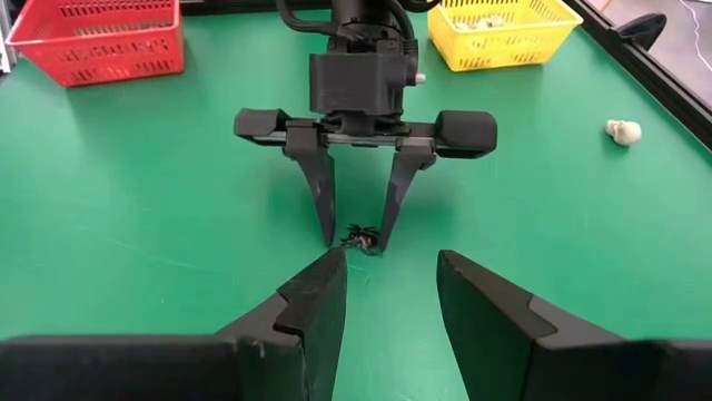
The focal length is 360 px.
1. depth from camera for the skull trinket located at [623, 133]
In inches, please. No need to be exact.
Approximately 14 inches
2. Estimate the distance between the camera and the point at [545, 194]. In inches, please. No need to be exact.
Approximately 12 inches
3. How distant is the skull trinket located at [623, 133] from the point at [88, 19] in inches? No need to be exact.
Approximately 24 inches
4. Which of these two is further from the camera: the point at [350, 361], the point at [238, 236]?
The point at [238, 236]
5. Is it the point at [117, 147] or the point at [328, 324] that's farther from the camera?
The point at [117, 147]
